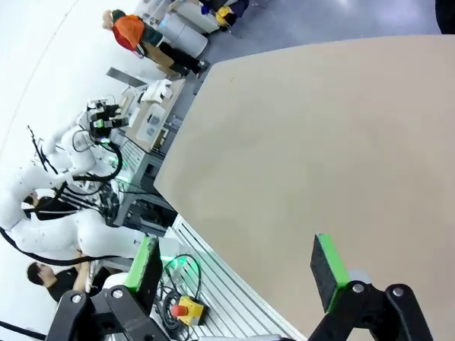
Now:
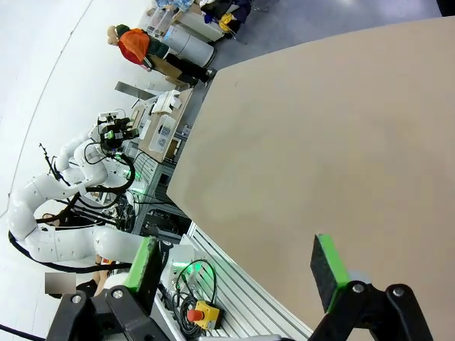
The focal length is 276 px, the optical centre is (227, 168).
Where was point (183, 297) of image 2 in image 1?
[167, 292]
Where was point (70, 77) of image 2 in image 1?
[61, 59]
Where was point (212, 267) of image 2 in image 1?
[197, 262]
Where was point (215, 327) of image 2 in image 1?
[199, 323]
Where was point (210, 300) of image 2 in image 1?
[194, 295]
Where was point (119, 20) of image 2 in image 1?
[116, 6]
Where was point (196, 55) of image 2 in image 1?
[190, 45]
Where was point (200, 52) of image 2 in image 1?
[194, 42]
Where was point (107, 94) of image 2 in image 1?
[98, 79]
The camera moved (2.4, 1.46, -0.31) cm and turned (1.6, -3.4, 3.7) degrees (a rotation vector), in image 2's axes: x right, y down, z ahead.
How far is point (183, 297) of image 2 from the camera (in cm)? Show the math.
Match in image 1: (167, 292)
Lens distortion: too large to triangulate
Depth by eye ≈ 99.6 cm
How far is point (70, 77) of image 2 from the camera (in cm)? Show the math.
Match in image 1: (61, 59)
Lens distortion: too large to triangulate
Depth by eye ≈ 294.0 cm
